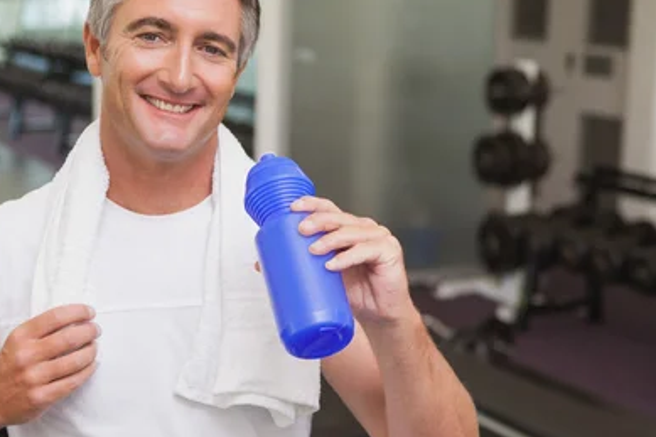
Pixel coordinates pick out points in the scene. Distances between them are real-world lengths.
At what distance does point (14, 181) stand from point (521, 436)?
2632 millimetres

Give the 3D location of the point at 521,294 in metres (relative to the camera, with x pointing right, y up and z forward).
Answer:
(0.67, -0.26, 4.47)

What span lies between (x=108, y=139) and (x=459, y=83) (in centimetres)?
411

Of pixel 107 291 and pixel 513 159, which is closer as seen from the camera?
pixel 107 291

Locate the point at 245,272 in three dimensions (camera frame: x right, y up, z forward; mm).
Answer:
(-66, -43, 1028)

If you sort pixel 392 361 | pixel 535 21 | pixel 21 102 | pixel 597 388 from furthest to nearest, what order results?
pixel 535 21
pixel 21 102
pixel 597 388
pixel 392 361

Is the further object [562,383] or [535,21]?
[535,21]

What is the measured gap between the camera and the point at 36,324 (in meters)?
0.92

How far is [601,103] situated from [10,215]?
15.7 feet

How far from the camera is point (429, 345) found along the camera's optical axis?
97 cm

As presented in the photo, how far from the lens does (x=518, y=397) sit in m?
2.47

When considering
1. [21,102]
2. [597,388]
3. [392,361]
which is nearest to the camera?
[392,361]

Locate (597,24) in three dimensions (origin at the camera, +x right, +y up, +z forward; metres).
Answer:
(1.17, 0.84, 5.63)

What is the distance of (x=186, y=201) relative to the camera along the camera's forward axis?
3.44ft

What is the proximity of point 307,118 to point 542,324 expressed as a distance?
1152 millimetres

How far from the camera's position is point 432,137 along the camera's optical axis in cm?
506

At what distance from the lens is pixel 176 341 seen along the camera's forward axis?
39.9 inches

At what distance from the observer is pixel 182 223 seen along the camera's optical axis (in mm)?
1040

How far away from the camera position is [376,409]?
1041 mm

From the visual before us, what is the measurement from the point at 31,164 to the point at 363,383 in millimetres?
3659

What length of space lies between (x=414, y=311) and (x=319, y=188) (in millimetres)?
4014

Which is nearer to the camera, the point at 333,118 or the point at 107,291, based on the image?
the point at 107,291

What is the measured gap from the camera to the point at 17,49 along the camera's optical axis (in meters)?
4.45
